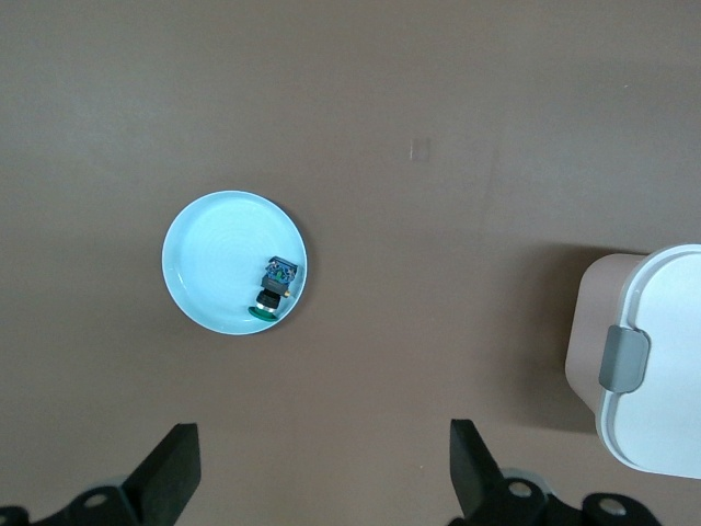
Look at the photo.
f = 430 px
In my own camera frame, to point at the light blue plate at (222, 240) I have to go up.
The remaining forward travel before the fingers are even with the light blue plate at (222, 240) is 38.8 centimetres.
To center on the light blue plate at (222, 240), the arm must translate left.
